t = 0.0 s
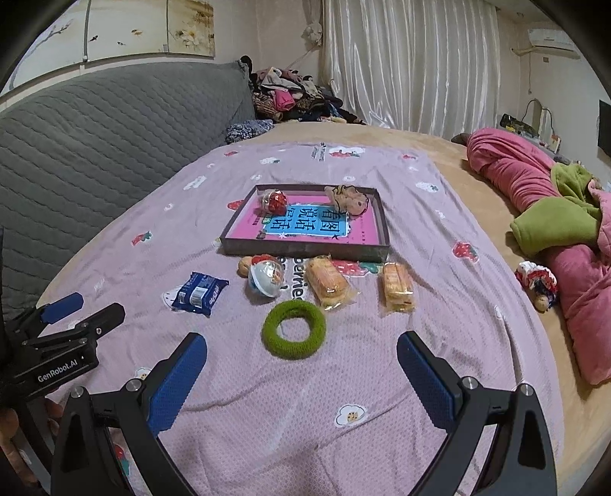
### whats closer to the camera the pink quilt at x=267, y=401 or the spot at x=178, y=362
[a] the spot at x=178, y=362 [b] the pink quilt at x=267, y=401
a

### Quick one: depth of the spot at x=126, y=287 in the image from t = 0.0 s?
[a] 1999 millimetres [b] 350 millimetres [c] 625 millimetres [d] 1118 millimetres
b

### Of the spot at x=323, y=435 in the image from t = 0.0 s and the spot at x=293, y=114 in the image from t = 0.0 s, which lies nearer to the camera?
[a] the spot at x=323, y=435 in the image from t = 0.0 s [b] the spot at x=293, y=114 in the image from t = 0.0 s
a

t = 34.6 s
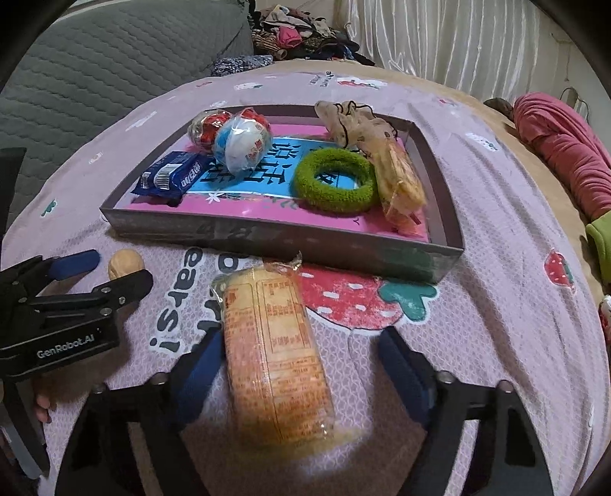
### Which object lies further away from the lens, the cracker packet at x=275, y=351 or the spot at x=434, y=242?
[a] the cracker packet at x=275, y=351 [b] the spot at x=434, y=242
b

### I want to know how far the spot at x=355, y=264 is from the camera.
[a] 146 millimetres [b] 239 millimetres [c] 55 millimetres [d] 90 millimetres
a

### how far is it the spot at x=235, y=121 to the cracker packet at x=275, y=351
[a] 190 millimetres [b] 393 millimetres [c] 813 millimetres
a

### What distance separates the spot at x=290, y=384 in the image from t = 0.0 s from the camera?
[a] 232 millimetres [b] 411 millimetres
a

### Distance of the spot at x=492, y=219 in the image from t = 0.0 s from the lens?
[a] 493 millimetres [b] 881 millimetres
a

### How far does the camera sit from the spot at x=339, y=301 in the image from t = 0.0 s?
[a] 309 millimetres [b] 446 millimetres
a

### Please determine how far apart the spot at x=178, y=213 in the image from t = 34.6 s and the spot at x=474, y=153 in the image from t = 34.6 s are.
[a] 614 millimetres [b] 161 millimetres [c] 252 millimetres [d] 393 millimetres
d

